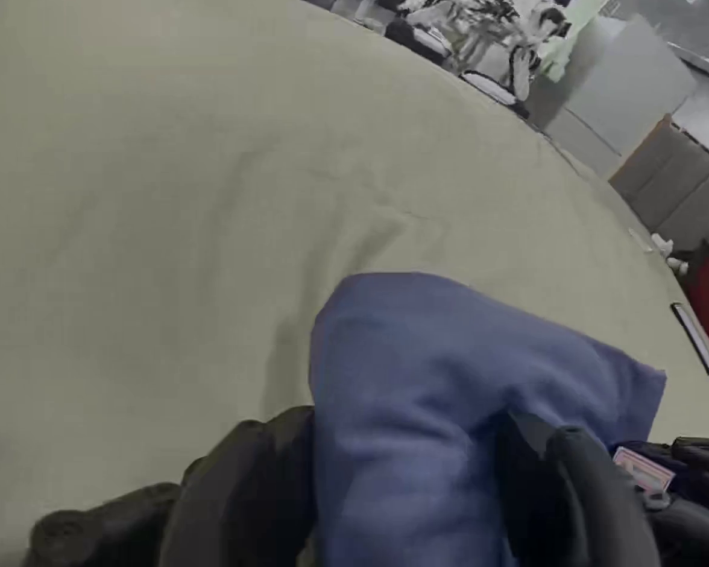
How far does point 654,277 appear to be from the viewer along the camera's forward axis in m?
0.498

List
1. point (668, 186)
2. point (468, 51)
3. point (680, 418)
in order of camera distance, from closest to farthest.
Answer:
point (680, 418) → point (668, 186) → point (468, 51)

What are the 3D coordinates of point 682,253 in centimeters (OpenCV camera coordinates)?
(81.2, -6.9, 58.6)

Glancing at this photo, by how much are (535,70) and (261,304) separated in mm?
3333

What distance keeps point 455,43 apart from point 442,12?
0.527 m

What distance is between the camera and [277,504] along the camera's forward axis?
0.074 metres

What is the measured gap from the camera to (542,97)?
277.6 centimetres

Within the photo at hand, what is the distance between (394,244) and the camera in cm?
19.7

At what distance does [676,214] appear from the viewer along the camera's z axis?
70.7 cm

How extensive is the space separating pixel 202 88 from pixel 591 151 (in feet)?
11.568

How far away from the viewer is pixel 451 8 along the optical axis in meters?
2.647

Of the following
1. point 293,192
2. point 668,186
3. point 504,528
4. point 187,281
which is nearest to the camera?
point 504,528

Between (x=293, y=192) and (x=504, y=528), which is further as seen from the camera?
(x=293, y=192)

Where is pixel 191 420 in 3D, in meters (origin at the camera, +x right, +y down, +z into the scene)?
(-0.053, 0.043, 0.098)

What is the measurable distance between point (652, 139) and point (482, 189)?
3.623ft

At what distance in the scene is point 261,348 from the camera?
12.5 cm

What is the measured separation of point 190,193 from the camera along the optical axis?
15.4cm

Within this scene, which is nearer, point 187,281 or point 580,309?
point 187,281

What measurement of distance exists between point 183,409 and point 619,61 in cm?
350.9

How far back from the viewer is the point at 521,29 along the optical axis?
78.56 inches

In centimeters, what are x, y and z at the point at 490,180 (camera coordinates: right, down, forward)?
(14.9, -11.6, 34.8)

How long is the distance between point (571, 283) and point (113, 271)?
0.342m
